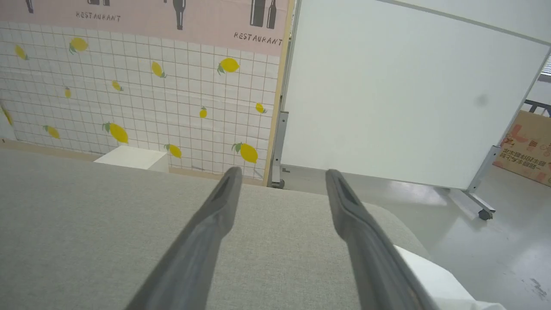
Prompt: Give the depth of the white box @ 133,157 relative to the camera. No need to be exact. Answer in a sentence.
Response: I'd say 36 inches.

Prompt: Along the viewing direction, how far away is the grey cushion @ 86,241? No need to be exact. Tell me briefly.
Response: 11 inches or so.

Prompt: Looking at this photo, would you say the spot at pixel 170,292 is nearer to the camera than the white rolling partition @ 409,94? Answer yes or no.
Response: Yes

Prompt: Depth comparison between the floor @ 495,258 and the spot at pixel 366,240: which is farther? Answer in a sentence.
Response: That would be the floor @ 495,258.

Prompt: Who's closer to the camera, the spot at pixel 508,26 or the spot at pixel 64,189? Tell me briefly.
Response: The spot at pixel 64,189, I think.

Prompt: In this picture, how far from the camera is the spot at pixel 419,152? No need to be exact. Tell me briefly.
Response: Somewhere near 43 inches.

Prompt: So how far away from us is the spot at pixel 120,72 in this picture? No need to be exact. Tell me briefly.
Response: Close to 33 inches.

